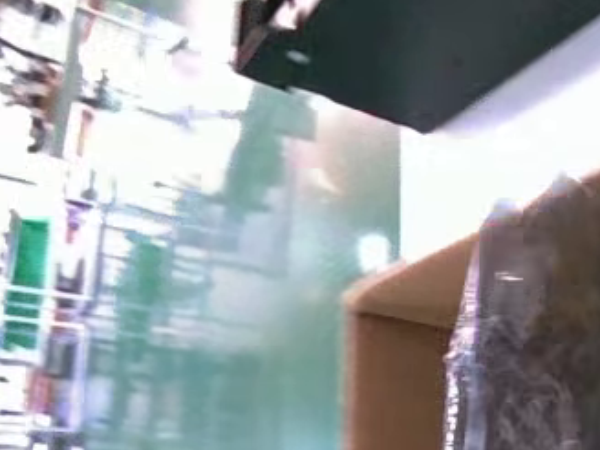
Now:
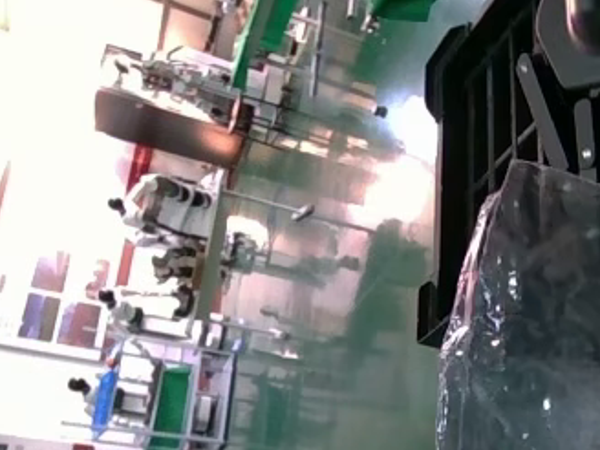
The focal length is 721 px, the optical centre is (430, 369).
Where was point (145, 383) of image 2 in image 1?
[0, 233]
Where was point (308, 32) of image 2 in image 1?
out of view
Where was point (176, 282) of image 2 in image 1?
[27, 114]
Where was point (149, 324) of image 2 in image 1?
[0, 166]
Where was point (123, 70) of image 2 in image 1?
out of view
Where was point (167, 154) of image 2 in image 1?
out of view
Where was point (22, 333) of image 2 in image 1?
out of view
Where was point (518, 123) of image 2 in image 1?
out of view
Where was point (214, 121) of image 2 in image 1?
out of view
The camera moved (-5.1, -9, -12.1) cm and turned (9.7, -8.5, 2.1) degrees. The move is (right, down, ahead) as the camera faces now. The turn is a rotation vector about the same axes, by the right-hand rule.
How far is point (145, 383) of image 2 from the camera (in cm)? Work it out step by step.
In image 1: (0, 233)
Lens distortion: small
Corrected for the turn = (0, 233) rotated by (-9.7, 8.5, -2.1) degrees = (137, 375)
Disparity in x = 137 - 145 = -8 px, too small to triangulate
Depth by eye ≈ 624.4 cm
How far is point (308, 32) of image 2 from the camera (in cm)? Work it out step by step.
In image 1: out of view, so can't triangulate
Depth by eye ≈ 591.9 cm
